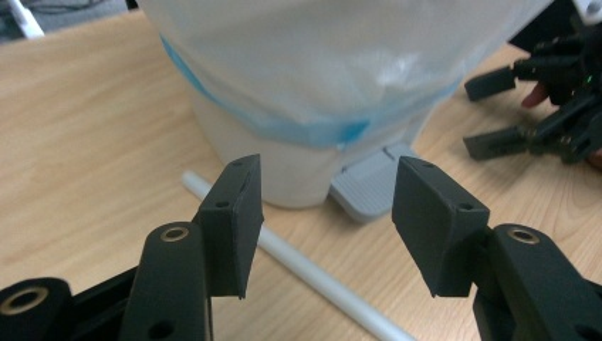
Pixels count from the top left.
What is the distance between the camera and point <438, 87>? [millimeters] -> 131 millimeters
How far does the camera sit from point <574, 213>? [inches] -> 9.4 inches
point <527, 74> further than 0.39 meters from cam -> no
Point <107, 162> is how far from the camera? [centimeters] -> 23.3 centimeters
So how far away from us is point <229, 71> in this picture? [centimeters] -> 11.4 centimeters
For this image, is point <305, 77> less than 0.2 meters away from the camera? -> yes
